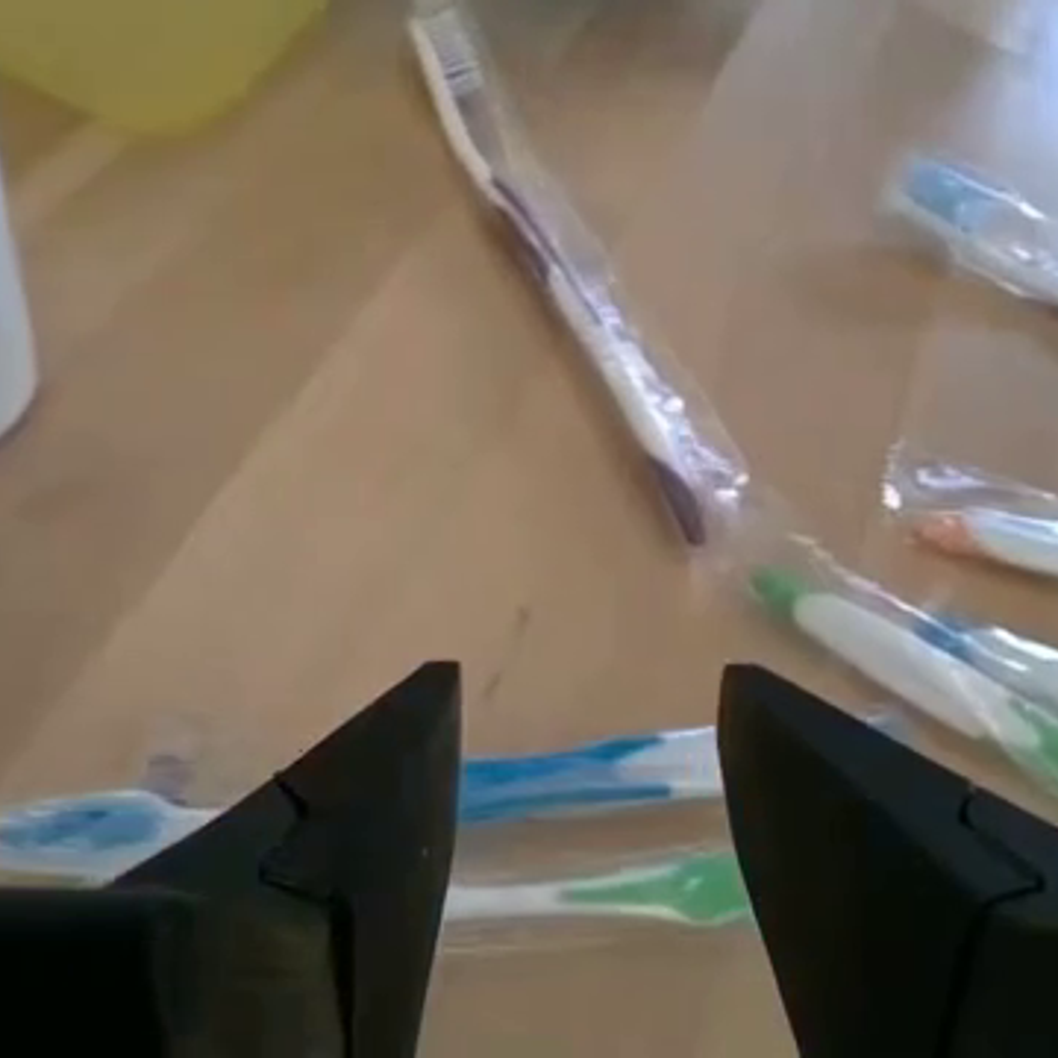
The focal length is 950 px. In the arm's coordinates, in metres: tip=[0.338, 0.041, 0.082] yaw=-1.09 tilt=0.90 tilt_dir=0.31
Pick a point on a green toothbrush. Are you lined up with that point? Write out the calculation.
Green toothbrush: pixel (683, 891)
Going straight down, the gripper lands at: (460, 864)
Offset right in the picture ≈ 0.042 m
Offset up in the picture ≈ -0.005 m
Picture right, in the arm's axes = (cos(yaw), sin(yaw)) = (cos(-1.09), sin(-1.09)) = (0.462, -0.887)
Picture up, in the arm's axes = (-sin(yaw), cos(yaw)) = (0.887, 0.462)
Move = offset right · picture right + offset up · picture up = 0.042 · (0.462, -0.887) + (-0.005) · (0.887, 0.462) = (0.015, -0.040) m
Goal = tip + move = (0.338, 0.041) + (0.015, -0.040) = (0.353, 0.001) m
Distance to move = √(0.015² + (-0.040)²) = 0.043 m
Lined up (within 0.02 m)? 0.043 ≥ 0.02, so no
